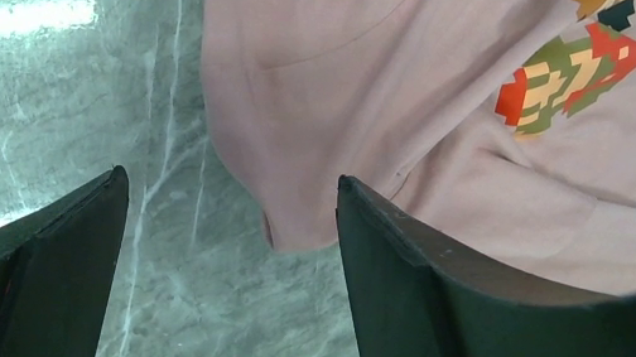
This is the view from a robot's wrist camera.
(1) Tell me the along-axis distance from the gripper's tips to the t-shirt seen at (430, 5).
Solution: approx. 14.3 centimetres
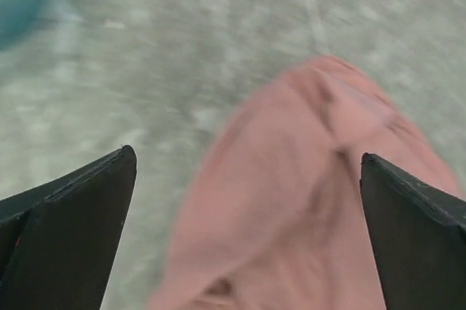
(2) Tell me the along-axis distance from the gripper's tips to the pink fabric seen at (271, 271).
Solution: approx. 3.1 centimetres
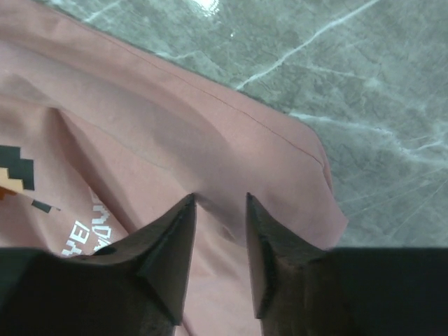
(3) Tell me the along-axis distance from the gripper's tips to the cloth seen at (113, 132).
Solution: approx. 3.8 centimetres
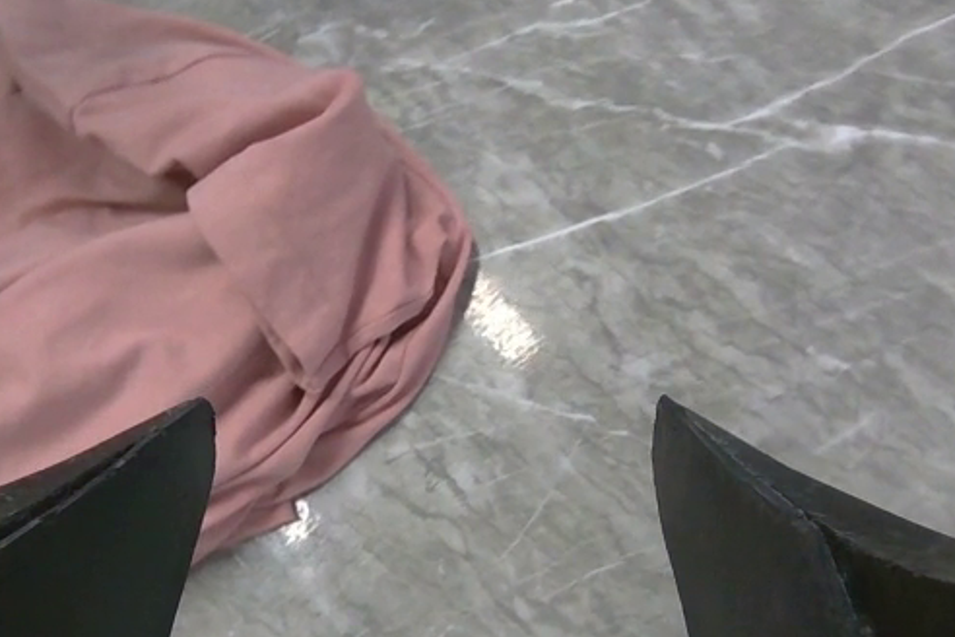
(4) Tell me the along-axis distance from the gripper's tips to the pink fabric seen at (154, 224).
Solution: approx. 13.6 centimetres
